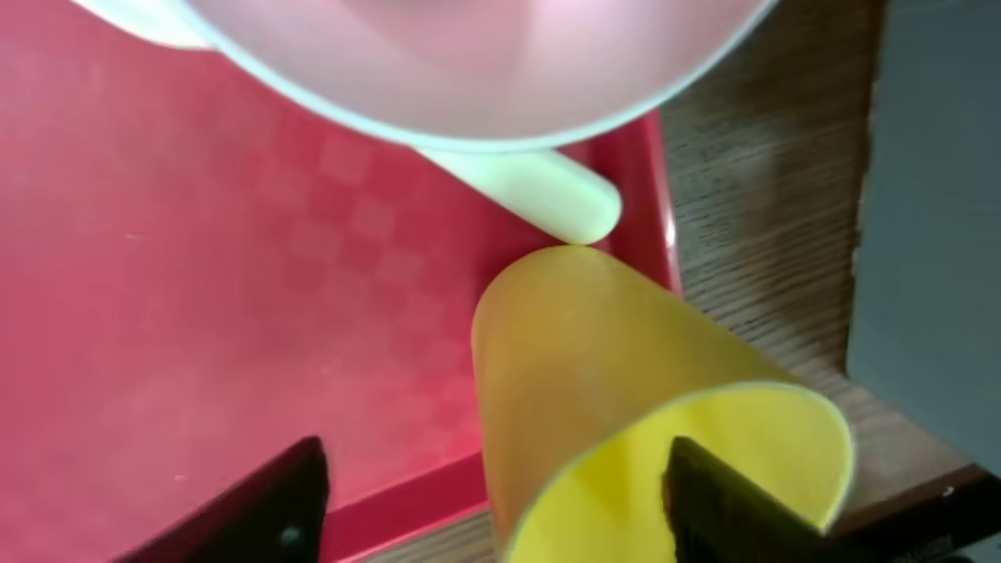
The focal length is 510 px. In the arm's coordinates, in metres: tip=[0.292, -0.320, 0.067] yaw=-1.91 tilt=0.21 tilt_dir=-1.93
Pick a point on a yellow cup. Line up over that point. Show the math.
Yellow cup: pixel (613, 374)
Going straight down, the gripper lands at: (496, 462)
Offset right in the picture ≈ 0.021 m
Offset up in the picture ≈ 0.020 m
Picture right, in the arm's axes = (cos(yaw), sin(yaw)) = (cos(-1.91), sin(-1.91)) = (-0.333, -0.943)
Picture up, in the arm's axes = (-sin(yaw), cos(yaw)) = (0.943, -0.333)
Move = offset right × picture right + offset up × picture up = 0.021 × (-0.333, -0.943) + 0.020 × (0.943, -0.333) = (0.012, -0.026) m
New position = tip + move = (0.292, -0.320) + (0.012, -0.026) = (0.304, -0.346) m
Distance to move = √(0.012² + (-0.026)²) = 0.029 m
Already lined up (within 0.02 m)? 0.029 ≥ 0.02, so no
